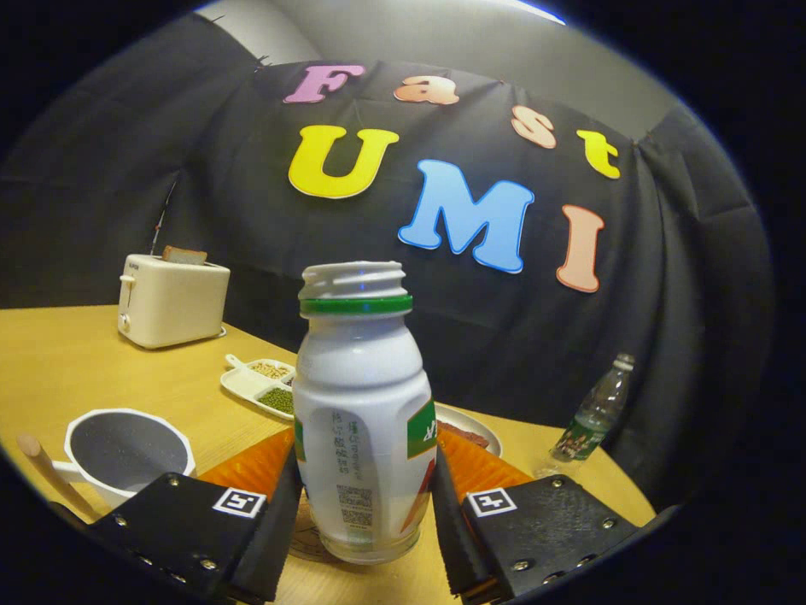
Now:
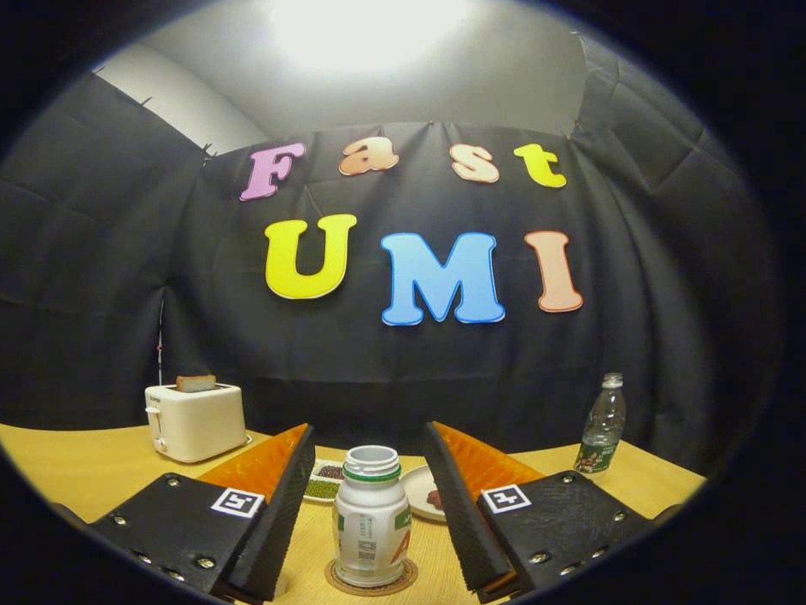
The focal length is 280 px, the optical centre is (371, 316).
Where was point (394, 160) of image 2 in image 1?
[454, 99]
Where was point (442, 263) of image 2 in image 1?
[475, 200]
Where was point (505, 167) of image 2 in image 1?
[564, 140]
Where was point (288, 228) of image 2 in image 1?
[325, 132]
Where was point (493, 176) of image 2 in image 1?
[550, 143]
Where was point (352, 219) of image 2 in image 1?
[394, 136]
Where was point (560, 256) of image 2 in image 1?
[591, 238]
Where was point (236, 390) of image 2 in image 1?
[224, 271]
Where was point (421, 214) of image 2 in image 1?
[466, 152]
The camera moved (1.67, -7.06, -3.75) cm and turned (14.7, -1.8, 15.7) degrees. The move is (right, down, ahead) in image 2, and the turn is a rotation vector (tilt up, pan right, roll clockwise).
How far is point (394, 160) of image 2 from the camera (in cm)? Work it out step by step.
Same point in image 1: (454, 99)
Lens distortion: too large to triangulate
Depth by eye ≈ 85.0 cm
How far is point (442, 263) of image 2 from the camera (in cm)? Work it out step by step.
Same point in image 1: (475, 200)
Lens distortion: too large to triangulate
Depth by eye ≈ 76.1 cm
